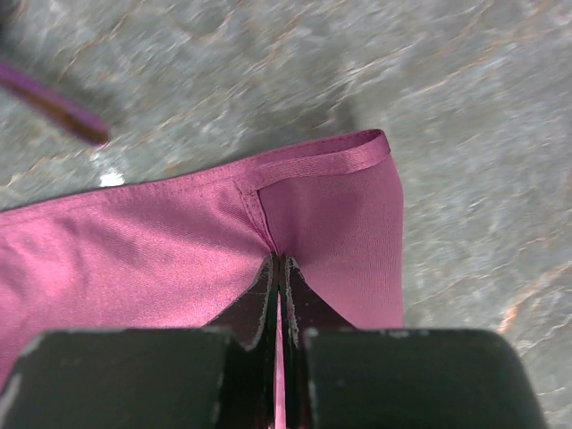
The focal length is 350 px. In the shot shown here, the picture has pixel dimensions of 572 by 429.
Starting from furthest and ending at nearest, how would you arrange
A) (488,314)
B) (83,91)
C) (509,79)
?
(488,314) → (509,79) → (83,91)

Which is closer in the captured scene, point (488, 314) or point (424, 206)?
point (424, 206)

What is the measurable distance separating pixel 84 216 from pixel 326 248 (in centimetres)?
11.4

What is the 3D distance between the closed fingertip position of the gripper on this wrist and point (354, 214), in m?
0.046

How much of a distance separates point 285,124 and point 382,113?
0.046 m

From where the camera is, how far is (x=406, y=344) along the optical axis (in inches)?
1.30

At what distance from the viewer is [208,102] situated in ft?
0.501

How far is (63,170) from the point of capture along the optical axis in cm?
15.3

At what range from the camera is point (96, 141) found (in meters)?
0.141

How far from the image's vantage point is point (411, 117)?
0.167 meters

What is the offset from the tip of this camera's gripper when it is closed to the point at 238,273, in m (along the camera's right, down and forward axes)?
(-0.021, 0.008, 0.024)

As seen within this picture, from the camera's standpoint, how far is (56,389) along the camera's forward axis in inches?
1.20

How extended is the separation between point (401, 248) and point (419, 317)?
0.050 meters

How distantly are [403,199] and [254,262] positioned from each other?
8.1cm

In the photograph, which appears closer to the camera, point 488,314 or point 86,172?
point 86,172

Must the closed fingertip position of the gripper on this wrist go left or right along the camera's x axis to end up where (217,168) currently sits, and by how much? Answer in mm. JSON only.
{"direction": "left", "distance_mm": 28}

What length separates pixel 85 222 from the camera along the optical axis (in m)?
0.159

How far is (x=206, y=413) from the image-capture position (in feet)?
0.097

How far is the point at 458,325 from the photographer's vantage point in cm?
21.1

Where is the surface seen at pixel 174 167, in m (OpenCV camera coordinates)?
(-0.050, -0.022, 0.159)

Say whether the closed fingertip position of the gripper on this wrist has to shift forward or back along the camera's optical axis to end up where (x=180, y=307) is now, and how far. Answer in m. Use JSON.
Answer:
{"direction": "forward", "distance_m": 0.027}

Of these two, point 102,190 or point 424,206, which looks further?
point 424,206

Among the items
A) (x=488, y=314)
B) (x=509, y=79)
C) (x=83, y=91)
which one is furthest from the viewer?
(x=488, y=314)

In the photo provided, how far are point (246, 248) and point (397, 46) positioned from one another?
116 millimetres

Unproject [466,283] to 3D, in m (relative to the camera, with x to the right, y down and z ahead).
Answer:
(0.105, 0.040, 0.201)

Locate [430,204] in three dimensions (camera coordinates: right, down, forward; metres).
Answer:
(0.076, -0.006, 0.182)

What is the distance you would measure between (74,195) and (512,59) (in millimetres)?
213
